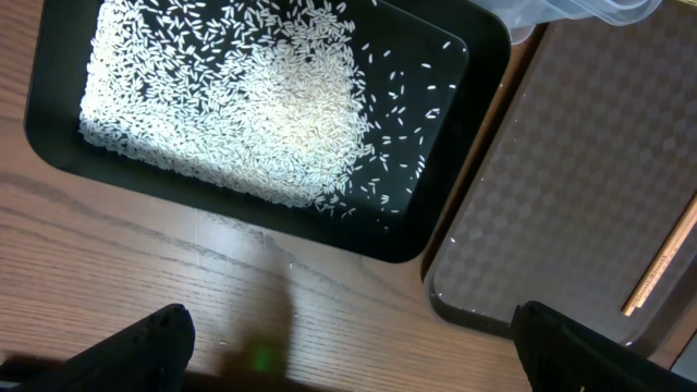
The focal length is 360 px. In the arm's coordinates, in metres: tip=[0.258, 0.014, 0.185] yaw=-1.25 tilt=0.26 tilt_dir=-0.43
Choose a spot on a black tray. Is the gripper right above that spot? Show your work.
Black tray: pixel (405, 26)
Where the gripper would land: (305, 175)
Error right in the image ≈ 0.075 m
Error up in the image ≈ 0.110 m
Image right, in the arm's axes = (cos(yaw), sin(yaw)) = (cos(-1.25), sin(-1.25)) = (0.315, -0.949)
Image up, in the arm's axes = (-sin(yaw), cos(yaw)) = (0.949, 0.315)
Move = error right × image right + error up × image up = 0.075 × (0.315, -0.949) + 0.110 × (0.949, 0.315) = (0.128, -0.037) m
Target = tip + move = (0.258, 0.014) + (0.128, -0.037) = (0.386, -0.023) m
Distance to move = √(0.128² + (-0.037)²) = 0.133 m
Lined up (within 0.02 m)? 0.133 ≥ 0.02, so no
